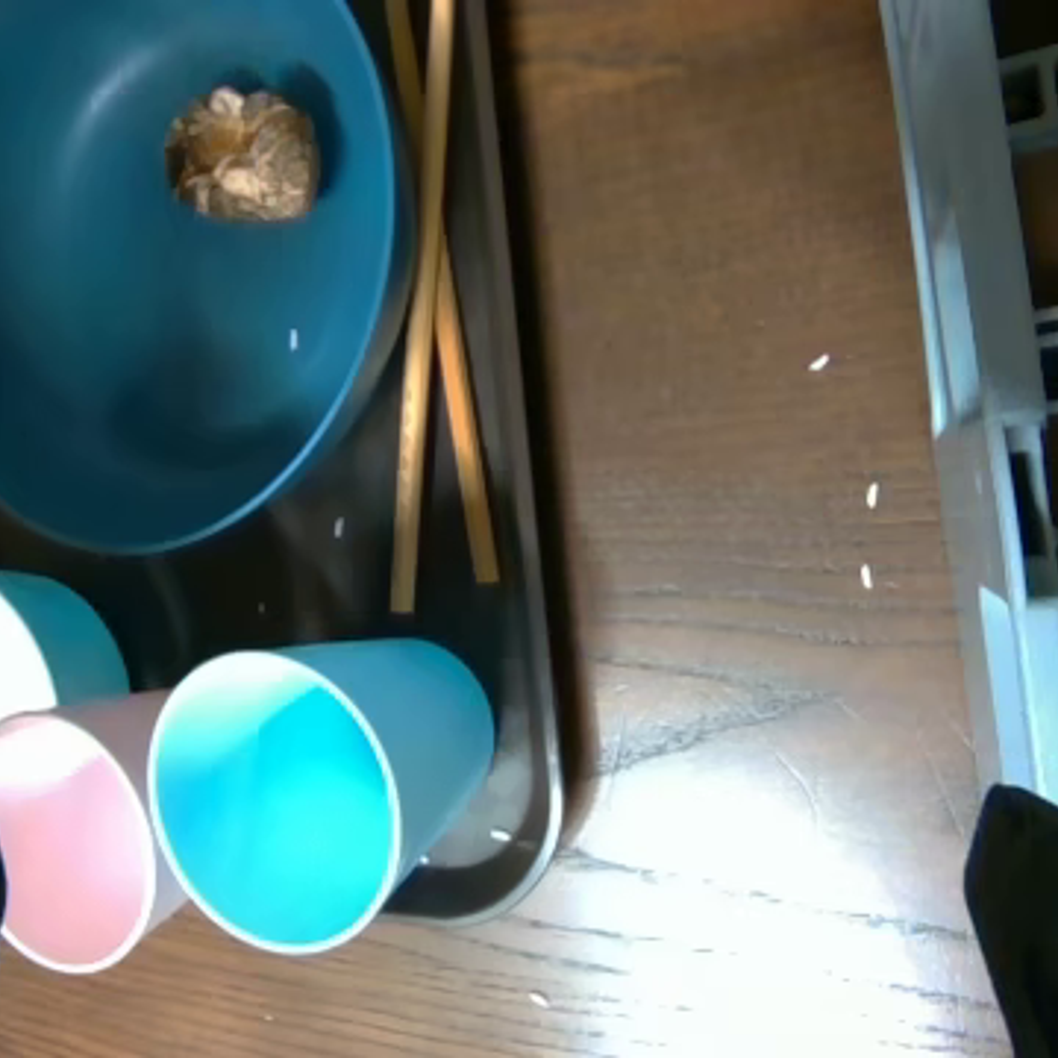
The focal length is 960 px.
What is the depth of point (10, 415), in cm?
34.5
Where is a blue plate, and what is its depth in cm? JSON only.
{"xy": [151, 342], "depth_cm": 35.0}
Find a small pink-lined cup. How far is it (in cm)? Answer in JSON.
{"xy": [54, 774], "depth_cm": 29.6}
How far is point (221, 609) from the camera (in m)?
0.348
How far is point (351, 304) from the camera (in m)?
0.314
